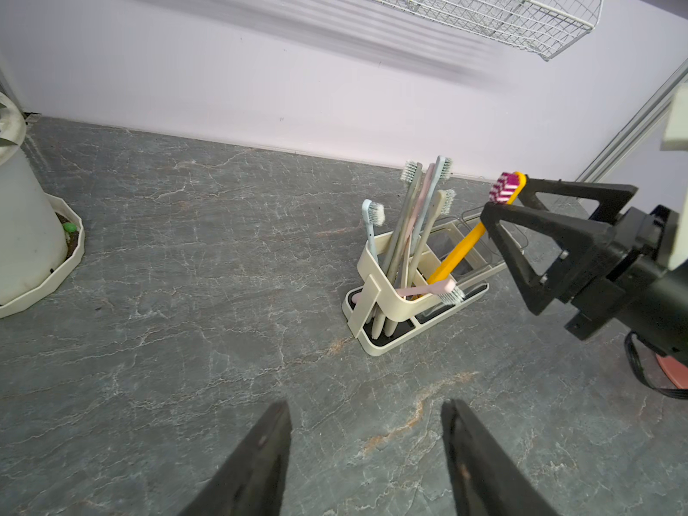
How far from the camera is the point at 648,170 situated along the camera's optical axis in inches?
24.18

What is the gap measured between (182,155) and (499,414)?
0.566 m

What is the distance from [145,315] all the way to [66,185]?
8.66 inches

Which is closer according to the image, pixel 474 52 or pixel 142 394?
pixel 142 394

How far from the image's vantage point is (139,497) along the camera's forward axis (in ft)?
0.775

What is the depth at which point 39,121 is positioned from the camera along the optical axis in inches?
17.74

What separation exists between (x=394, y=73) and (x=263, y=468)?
0.569 meters

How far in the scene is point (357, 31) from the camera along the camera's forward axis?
456 mm

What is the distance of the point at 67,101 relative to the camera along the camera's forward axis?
1.576 ft

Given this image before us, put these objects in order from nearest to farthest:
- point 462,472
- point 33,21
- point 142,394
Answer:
point 462,472
point 142,394
point 33,21

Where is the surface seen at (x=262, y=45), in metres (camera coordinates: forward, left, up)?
(0.456, 0.125, 0.310)

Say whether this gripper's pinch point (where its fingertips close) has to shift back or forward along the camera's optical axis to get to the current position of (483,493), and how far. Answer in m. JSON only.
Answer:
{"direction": "back", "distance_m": 0.027}

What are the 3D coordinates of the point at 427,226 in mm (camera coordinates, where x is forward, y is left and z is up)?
(271, -80, 28)

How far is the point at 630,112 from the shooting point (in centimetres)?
61.5

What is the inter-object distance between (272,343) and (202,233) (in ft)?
0.572

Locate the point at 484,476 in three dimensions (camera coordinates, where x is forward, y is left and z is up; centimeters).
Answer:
(6.7, -3.3, -4.8)

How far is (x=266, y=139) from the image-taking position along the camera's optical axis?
1.845ft

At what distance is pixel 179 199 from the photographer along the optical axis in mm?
422

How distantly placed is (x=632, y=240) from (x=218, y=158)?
0.523m

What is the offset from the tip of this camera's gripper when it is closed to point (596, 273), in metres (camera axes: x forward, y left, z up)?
(0.071, -0.147, 0.041)

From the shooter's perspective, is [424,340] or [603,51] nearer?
[424,340]

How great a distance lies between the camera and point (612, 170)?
680mm

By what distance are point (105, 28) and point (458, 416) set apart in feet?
1.983

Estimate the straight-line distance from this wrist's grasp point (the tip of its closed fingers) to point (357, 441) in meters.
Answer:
0.227

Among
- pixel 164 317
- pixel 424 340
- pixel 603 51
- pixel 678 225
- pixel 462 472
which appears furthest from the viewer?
pixel 603 51

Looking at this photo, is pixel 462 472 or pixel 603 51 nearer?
pixel 462 472

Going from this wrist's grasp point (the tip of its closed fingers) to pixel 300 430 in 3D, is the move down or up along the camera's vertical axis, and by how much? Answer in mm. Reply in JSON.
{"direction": "down", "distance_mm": 106}
